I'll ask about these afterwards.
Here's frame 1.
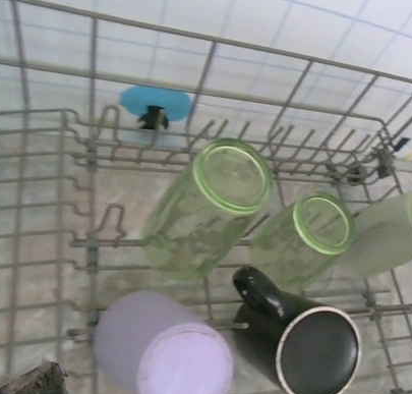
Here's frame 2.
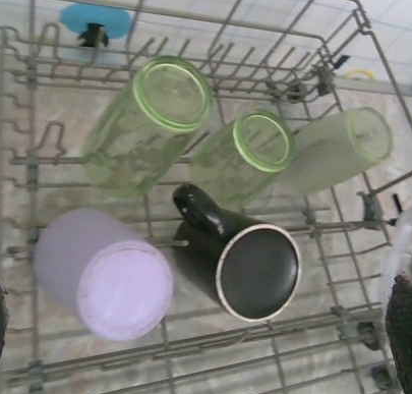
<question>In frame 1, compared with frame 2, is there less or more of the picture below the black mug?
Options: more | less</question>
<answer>less</answer>
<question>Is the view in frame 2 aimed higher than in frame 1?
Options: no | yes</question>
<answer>no</answer>
